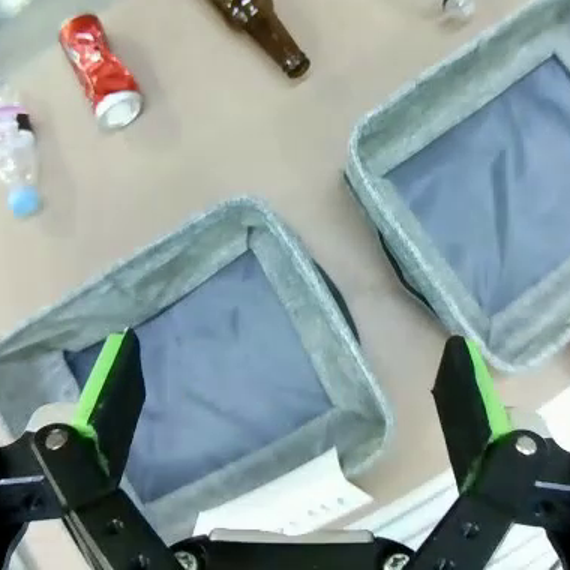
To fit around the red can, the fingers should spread 4.2 cm.
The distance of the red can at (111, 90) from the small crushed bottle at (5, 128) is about 11.7 cm.
